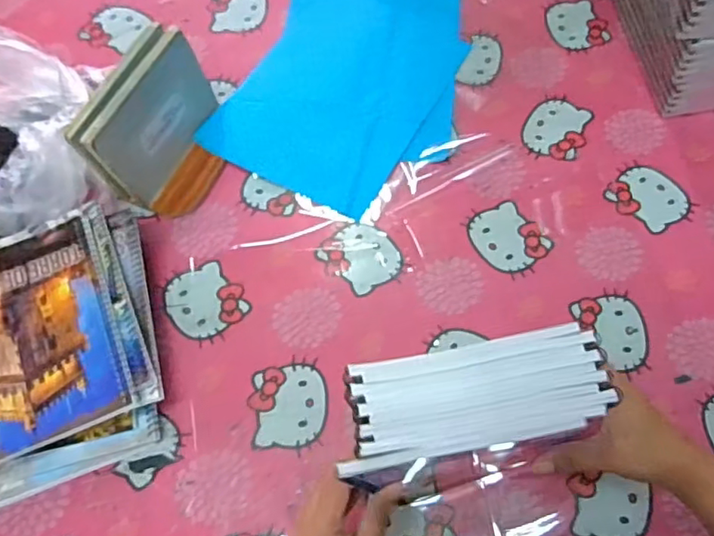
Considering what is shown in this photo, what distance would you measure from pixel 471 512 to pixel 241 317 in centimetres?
29.3

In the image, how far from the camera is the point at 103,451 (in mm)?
553

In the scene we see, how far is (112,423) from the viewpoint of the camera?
1.786ft

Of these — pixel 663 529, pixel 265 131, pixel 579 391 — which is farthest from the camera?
pixel 265 131

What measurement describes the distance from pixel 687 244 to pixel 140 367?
0.546 m

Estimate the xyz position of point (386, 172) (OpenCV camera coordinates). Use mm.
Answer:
(37, -104, 643)

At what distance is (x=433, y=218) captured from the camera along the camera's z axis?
61.1 cm

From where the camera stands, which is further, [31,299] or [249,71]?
[249,71]

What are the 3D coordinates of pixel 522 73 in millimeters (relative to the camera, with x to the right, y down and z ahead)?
(201, -232, 676)

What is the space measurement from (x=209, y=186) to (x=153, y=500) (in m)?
0.322

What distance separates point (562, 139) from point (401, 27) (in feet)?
0.827

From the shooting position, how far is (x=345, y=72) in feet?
2.322

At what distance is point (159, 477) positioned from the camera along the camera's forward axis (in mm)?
543

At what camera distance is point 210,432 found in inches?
21.64

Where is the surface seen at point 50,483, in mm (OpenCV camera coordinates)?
(-269, 195, 550)

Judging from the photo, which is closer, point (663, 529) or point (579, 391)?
point (579, 391)

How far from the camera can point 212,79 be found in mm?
726

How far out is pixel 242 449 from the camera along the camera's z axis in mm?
541

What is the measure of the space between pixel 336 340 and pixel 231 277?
131mm

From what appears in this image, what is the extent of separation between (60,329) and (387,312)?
29.1 cm

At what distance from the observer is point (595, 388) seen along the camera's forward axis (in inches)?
12.79

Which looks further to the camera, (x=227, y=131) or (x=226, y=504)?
(x=227, y=131)

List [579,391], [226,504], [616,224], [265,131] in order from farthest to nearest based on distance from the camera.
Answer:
[265,131] > [616,224] > [226,504] > [579,391]
